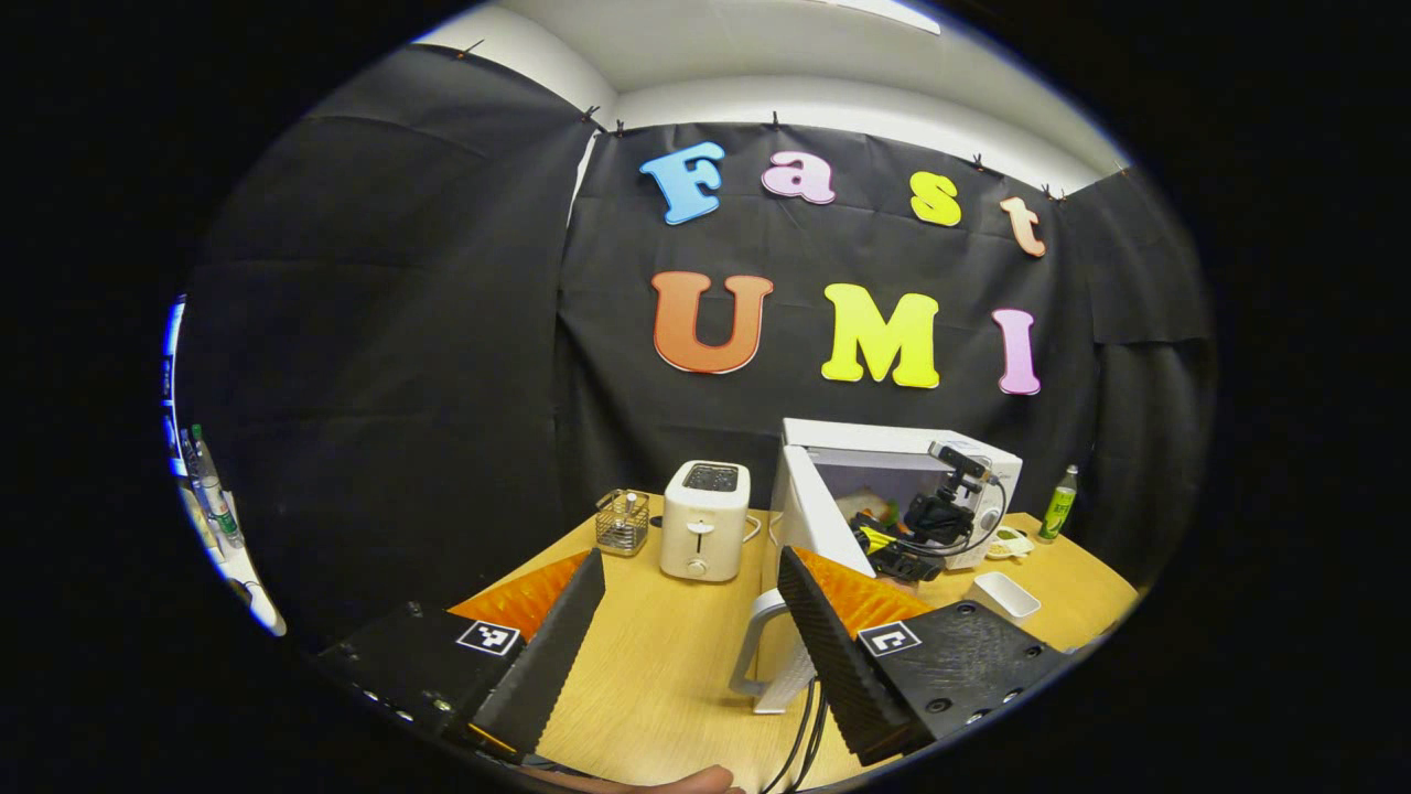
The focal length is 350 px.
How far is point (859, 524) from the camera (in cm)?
39.0
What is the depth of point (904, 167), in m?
0.777
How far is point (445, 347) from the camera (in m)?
0.644
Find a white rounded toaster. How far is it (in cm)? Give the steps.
Position in the image: (708, 492)
Endpoints: (662, 514), (744, 525)
Size in pixels = sqrt((744 - 662)^2 + (525 - 514)^2) = 83 px
Physical size: about 11.9 cm
Depth = focal length * physical size / size in pixels = 350 * 11.9 / 83 = 50.2 cm
